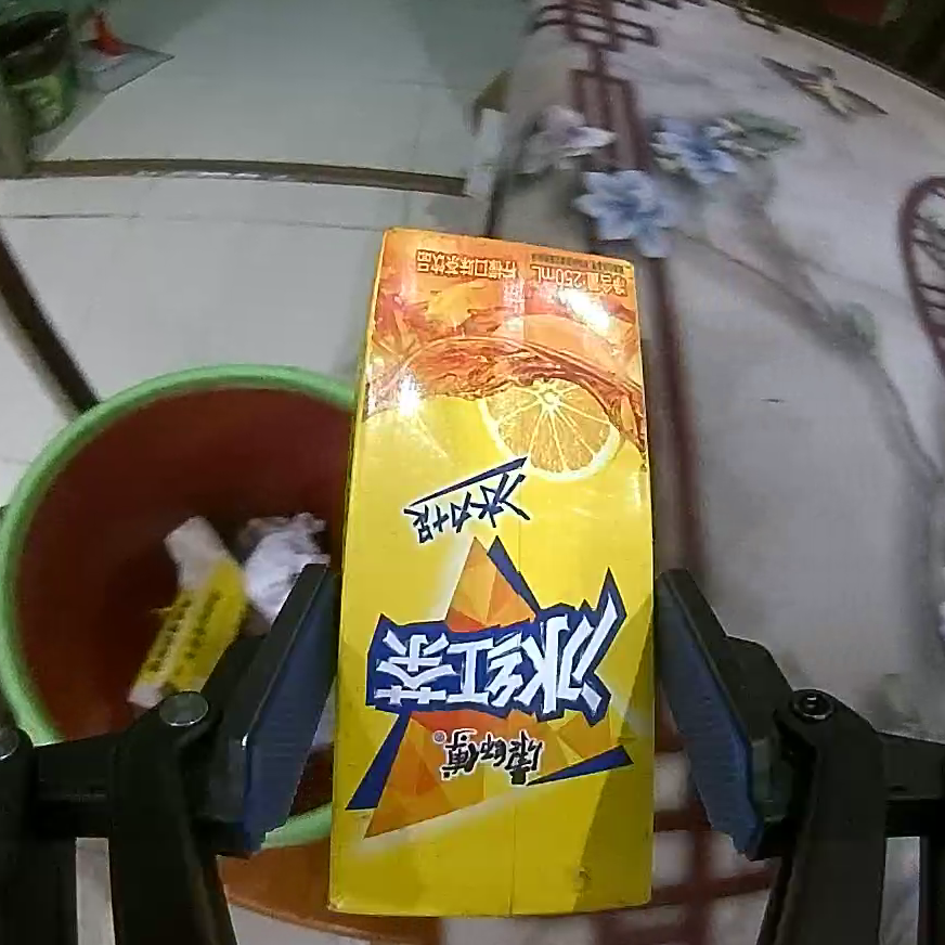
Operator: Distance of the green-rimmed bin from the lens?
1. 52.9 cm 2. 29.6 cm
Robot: 2. 29.6 cm
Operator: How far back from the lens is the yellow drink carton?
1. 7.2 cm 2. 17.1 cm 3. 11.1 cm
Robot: 3. 11.1 cm
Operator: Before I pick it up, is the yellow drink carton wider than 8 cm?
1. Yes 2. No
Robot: 2. No
